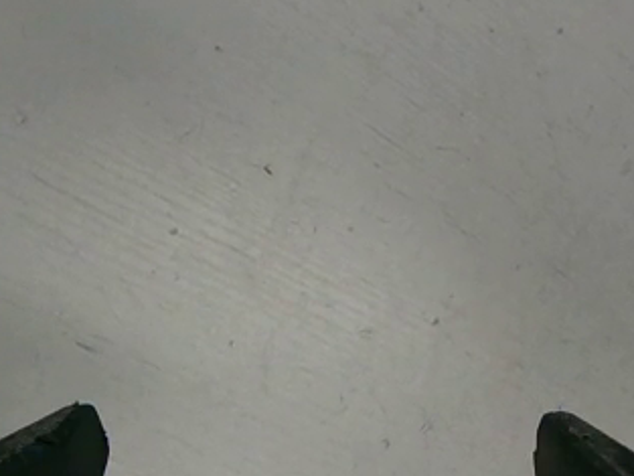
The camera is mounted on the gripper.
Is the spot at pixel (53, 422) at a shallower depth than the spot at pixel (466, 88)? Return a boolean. true
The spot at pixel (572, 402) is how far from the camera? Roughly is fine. 36 cm
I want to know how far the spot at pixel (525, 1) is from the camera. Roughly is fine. 35 cm
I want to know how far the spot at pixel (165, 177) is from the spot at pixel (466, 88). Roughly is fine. 13 cm
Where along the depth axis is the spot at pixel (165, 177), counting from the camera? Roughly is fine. 30 cm
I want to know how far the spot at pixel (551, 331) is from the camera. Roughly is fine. 35 cm
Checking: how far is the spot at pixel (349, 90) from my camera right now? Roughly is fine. 32 cm
